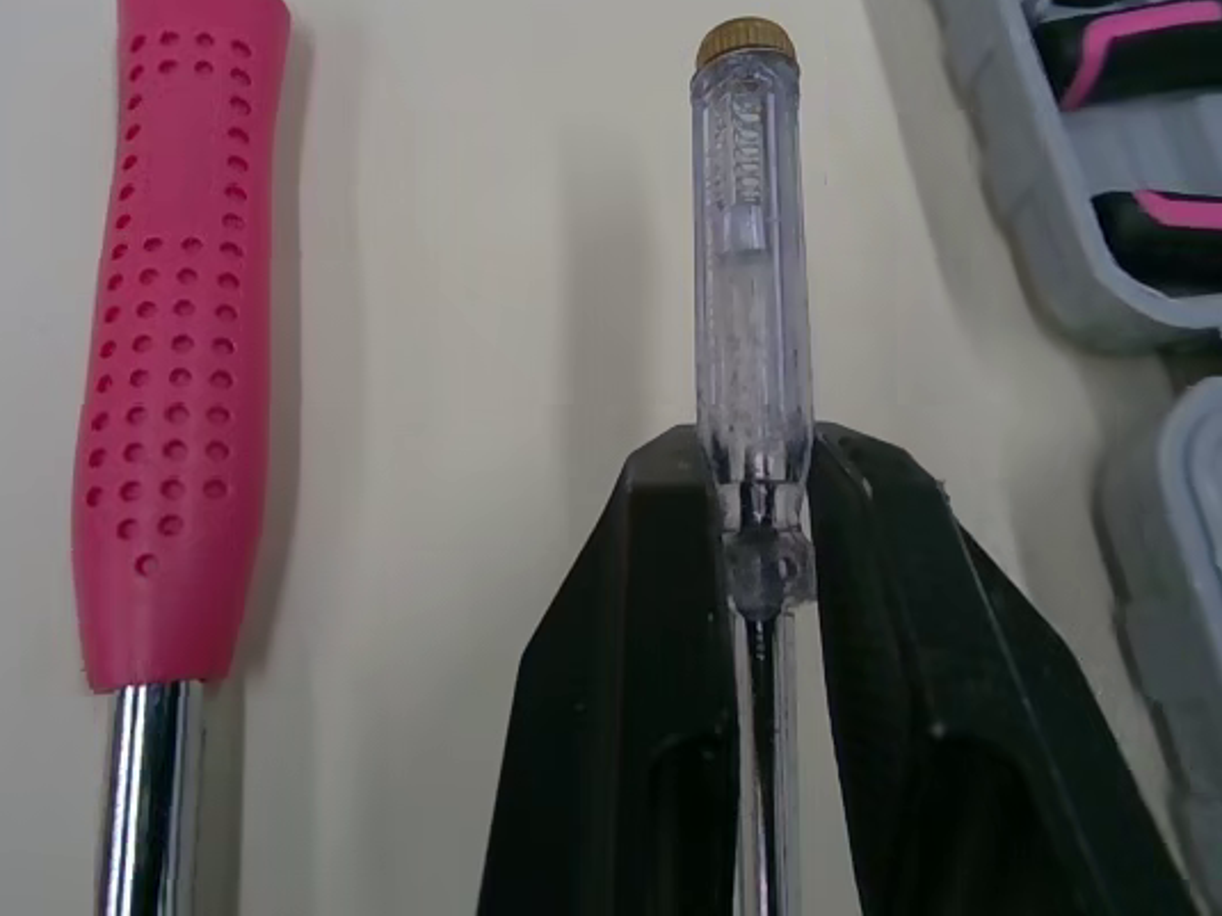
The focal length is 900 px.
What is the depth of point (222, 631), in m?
0.110
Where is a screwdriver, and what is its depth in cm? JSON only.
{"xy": [172, 414], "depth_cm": 11.6}
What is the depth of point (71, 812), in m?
0.104
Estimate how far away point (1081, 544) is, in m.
0.132
